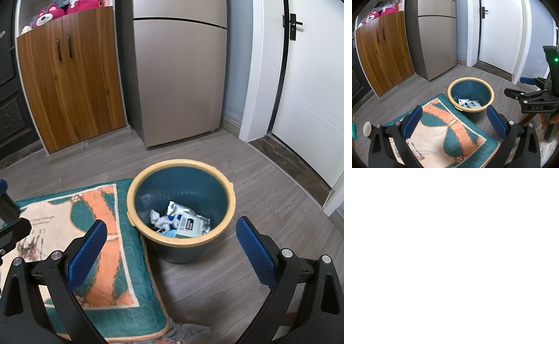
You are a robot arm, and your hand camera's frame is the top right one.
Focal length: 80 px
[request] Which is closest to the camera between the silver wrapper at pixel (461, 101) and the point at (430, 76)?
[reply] The silver wrapper at pixel (461, 101).
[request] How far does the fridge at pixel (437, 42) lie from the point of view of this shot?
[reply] 78.1 cm.
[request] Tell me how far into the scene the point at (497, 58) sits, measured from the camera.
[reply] 115.1 cm.
